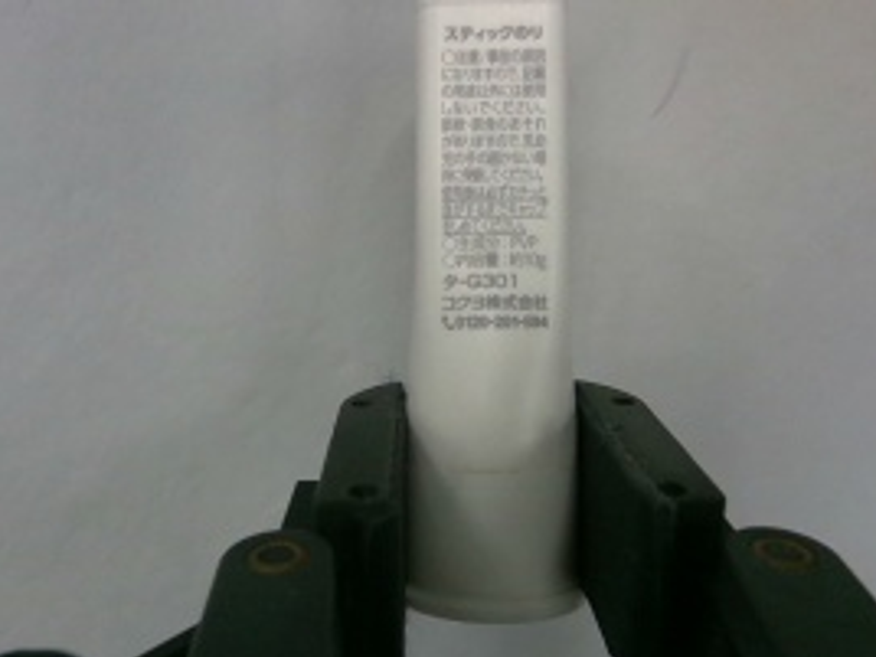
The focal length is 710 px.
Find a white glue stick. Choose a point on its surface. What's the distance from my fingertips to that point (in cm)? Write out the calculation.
Where the fingertips would meet: at (488, 439), depth ≈ 11.4 cm
White glue stick: at (488, 351), depth ≈ 7.8 cm
Ahead = object depth - fingertip depth = 7.8 - 11.4 = -3.6 cm
Right of the fingertips ≈ -0.3 cm
Down from the fingertips ≈ -1.2 cm
Distance = sqrt(ahead^2 + right^2 + down^2) = sqrt((-3.6)^2 + (-0.3)^2 + (-1.2)^2) = 3.8 cm
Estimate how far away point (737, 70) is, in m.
0.131
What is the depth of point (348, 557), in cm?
6.9
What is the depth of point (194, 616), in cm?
12.0
